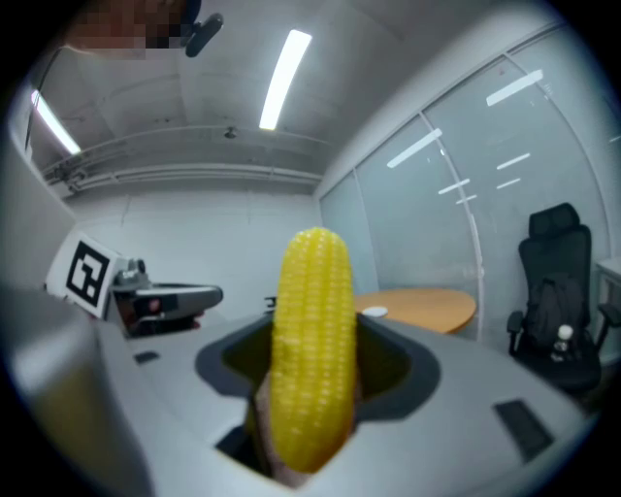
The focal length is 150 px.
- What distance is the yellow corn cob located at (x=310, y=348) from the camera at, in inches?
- 3 in
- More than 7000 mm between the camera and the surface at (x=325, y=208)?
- No
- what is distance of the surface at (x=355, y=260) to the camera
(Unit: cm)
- 207 cm
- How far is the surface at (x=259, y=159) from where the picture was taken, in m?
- 2.63 m
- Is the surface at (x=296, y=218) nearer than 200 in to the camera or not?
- Yes
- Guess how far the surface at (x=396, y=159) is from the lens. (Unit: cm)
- 134 cm
